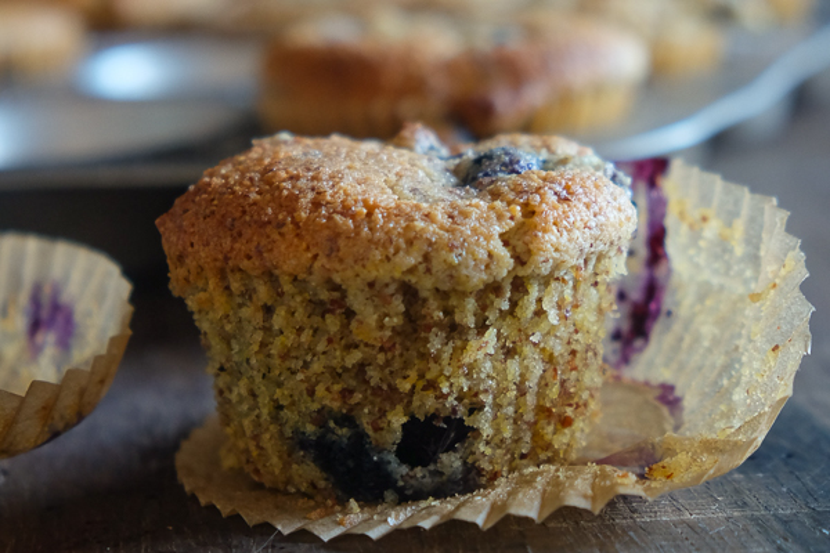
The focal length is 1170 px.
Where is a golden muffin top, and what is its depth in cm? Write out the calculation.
Pixel: (397, 212)
Opposite edges: (161, 220), (630, 199)
Size in the image = sqrt((630 - 161)**2 + (220 - 199)**2) = 469 px
True size ~ 6.1 cm
Distance = focal length * true size / size in the image = 1170 * 6.1 / 469 = 15.2 cm
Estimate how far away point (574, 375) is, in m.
0.163
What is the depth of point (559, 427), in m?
0.164
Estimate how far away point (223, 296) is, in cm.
15.6
